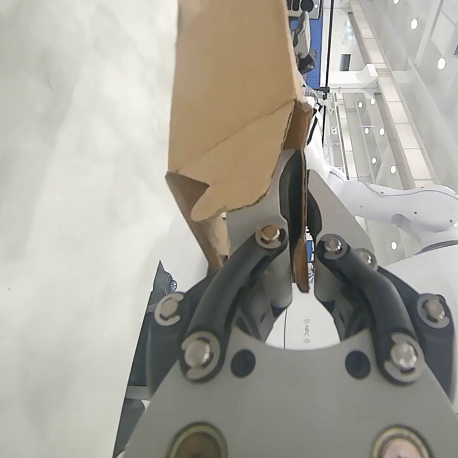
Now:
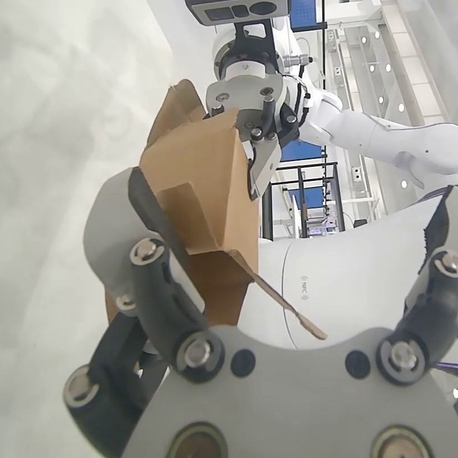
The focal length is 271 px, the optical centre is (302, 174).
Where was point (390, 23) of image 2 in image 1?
[384, 93]
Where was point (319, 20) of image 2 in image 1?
[322, 84]
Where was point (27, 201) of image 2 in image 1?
[84, 215]
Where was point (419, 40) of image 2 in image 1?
[412, 109]
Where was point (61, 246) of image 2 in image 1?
[99, 260]
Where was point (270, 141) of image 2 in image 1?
moved
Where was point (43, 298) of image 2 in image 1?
[77, 307]
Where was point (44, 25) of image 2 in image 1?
[121, 70]
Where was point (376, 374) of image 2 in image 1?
on the gripper
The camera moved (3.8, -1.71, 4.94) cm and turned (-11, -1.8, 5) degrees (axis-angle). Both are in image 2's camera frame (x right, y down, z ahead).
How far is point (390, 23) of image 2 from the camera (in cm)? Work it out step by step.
In image 1: (384, 93)
Lens distortion: small
With the camera's turn undone = (384, 93) rotated by (11, 1.8, -5) degrees = (390, 23)
Disparity in x = 390 - 390 = 0 px, too small to triangulate
Estimated depth ≈ 591.7 cm
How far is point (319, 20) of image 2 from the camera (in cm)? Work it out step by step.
In image 1: (322, 84)
Lens distortion: small
With the camera's turn undone = (322, 84) rotated by (11, 1.8, -5) degrees = (322, 19)
Disparity in x = 322 - 319 = 3 px, too small to triangulate
Estimated depth ≈ 311.6 cm
